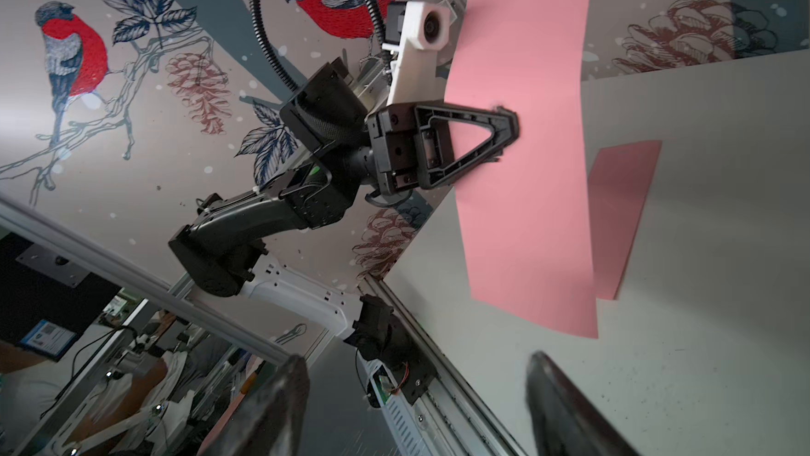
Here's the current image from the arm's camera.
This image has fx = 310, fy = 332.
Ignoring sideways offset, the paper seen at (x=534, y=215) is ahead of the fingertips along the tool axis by 12.0 cm.
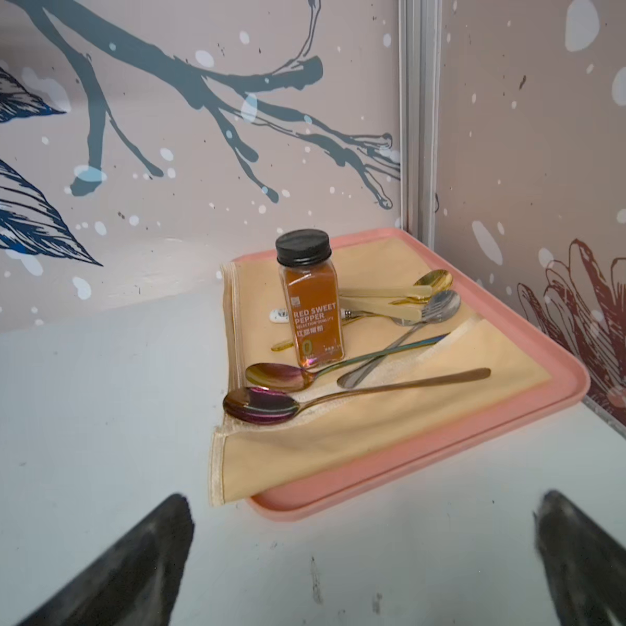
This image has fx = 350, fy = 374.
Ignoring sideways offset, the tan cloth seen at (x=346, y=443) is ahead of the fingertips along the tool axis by 11.6 cm.
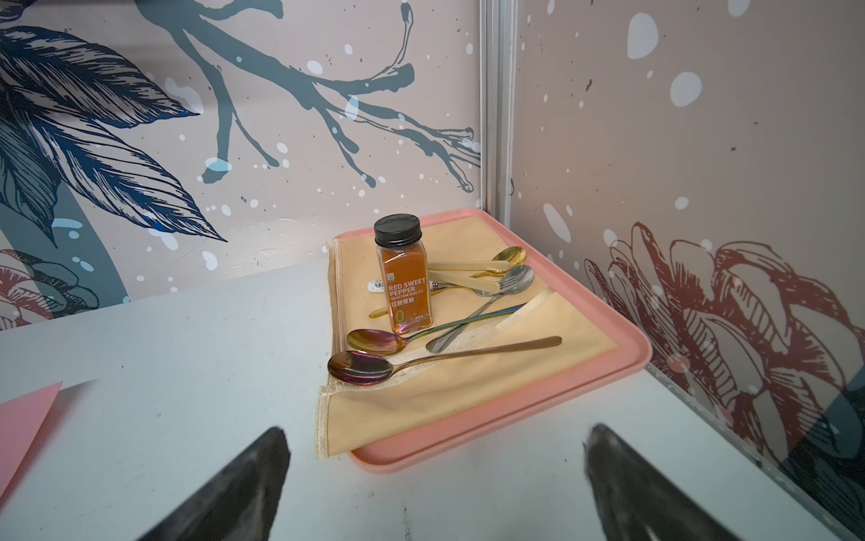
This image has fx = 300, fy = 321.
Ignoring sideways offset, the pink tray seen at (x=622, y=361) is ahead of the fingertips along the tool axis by 13.5 cm.
